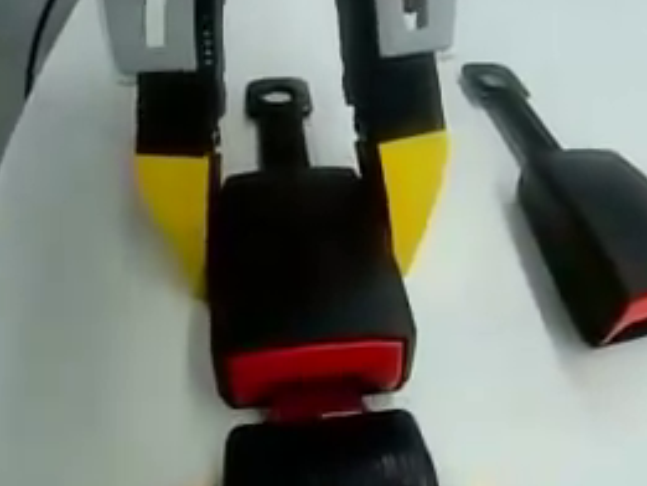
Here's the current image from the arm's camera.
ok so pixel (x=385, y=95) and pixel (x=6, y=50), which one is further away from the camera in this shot pixel (x=6, y=50)
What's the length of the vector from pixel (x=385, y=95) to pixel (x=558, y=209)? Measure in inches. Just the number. 2.8
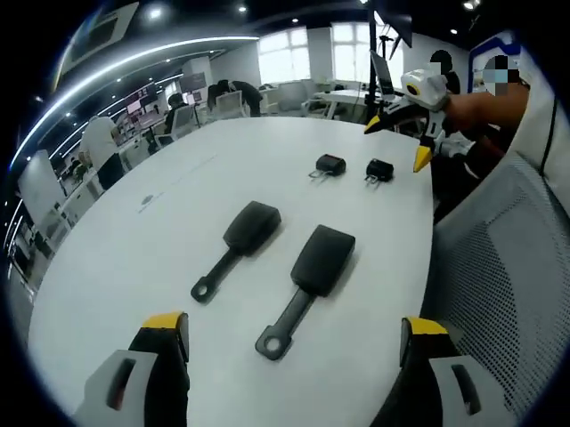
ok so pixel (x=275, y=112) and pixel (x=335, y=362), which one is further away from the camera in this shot pixel (x=275, y=112)
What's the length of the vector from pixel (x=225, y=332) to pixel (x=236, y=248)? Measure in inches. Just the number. 4.0
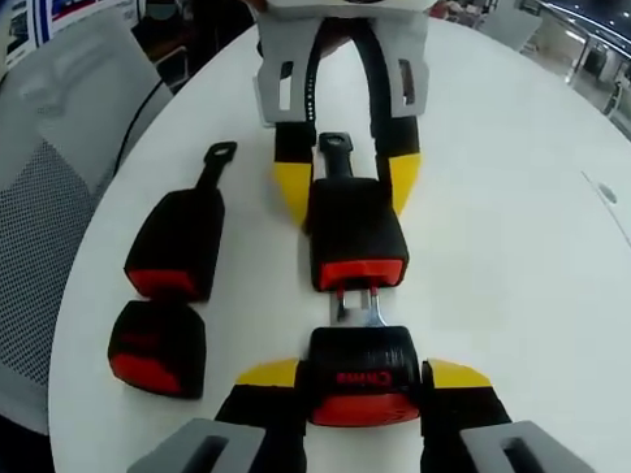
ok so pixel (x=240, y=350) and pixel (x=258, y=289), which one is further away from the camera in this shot pixel (x=258, y=289)
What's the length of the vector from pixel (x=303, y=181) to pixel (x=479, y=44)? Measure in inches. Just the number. 35.5
